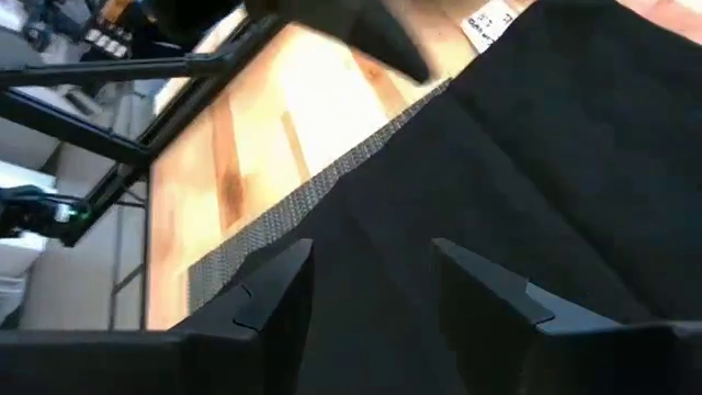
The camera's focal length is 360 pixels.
- Gripper's trailing side when heading for the white label at (484, 26), camera view: right or left?
- left
- Which vertical rule-of-thirds line is the white label at (484, 26) farther from: left or right?
- left
- If I poke the ribbed grey placemat at (211, 272) on its left side, will it slide toward the centre of the photo?
- yes
